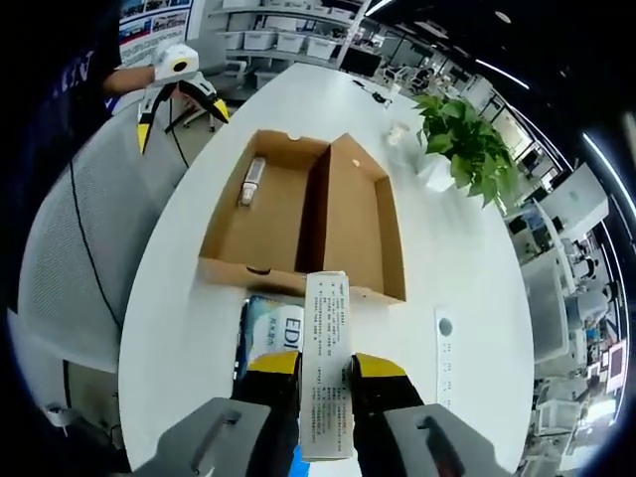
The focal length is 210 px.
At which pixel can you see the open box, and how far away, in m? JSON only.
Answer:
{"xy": [299, 215], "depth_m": 0.386}

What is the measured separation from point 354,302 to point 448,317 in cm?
23.0

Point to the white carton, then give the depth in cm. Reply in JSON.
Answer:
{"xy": [326, 359], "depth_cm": 10.0}

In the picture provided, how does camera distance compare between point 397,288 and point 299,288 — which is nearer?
point 299,288

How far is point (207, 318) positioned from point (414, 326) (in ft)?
1.163

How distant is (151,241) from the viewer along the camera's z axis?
274 millimetres

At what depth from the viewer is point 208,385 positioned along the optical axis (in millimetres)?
218

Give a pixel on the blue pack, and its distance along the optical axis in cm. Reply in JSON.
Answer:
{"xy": [266, 333], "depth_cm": 21.9}

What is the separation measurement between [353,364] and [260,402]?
54 mm

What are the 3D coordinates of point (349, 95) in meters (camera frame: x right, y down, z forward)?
(0.107, -0.786, 0.804)

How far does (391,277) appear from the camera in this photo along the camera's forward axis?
0.355 metres

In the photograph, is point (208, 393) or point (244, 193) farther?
point (244, 193)

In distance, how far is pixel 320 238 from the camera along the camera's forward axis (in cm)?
29.2

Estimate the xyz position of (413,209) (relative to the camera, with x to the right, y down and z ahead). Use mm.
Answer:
(226, -124, 507)

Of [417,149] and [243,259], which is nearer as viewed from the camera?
[243,259]

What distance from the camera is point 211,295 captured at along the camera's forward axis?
27.7 cm

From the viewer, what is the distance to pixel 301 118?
56.4 centimetres

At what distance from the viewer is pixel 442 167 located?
1.652ft

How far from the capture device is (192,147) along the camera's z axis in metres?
1.370

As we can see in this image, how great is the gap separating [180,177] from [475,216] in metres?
0.917
